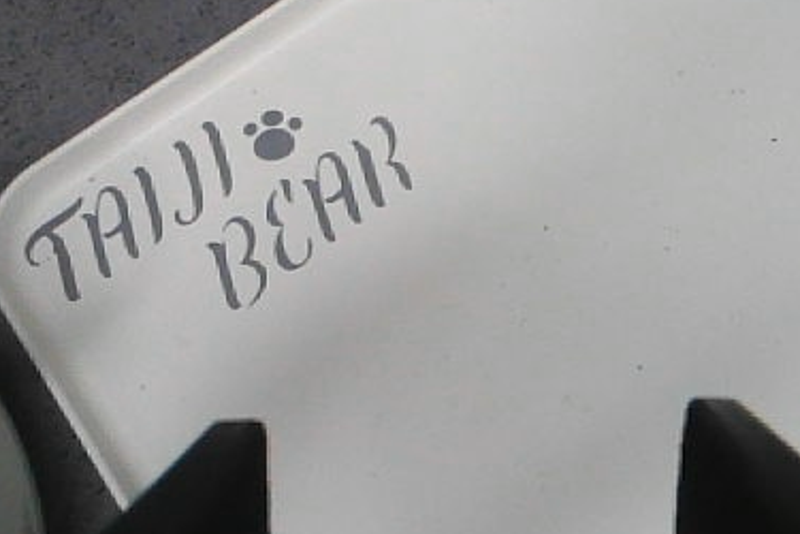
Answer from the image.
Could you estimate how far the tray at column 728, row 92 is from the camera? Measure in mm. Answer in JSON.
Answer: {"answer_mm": 379}
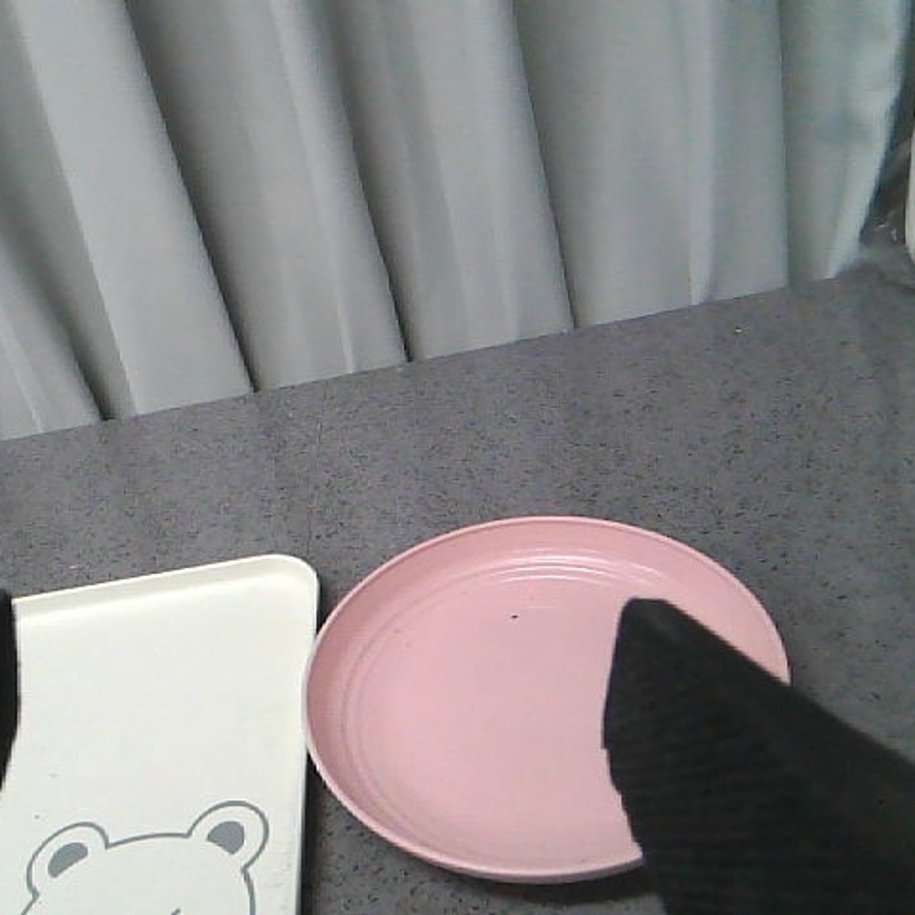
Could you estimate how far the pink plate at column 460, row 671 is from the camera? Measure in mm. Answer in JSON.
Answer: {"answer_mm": 441}
